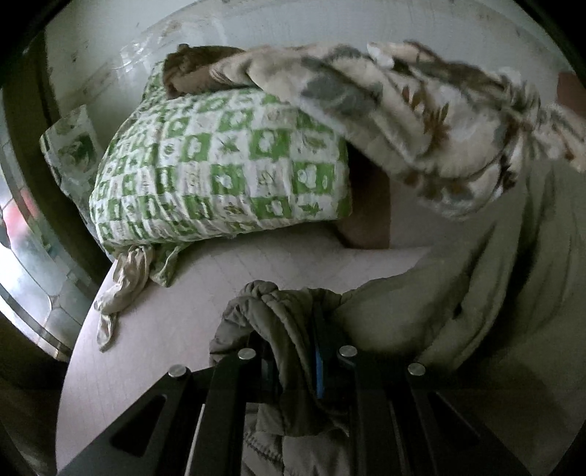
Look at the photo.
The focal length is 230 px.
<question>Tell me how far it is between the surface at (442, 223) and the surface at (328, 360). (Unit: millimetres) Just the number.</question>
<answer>360</answer>
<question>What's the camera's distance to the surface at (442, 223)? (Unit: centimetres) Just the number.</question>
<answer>32.3</answer>
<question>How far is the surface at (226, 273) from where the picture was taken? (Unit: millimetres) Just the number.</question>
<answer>342</answer>
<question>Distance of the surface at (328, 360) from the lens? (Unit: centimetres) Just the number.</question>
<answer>7.4</answer>
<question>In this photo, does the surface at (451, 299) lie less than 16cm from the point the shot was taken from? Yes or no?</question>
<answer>yes</answer>
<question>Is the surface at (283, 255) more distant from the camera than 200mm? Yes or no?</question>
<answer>yes</answer>
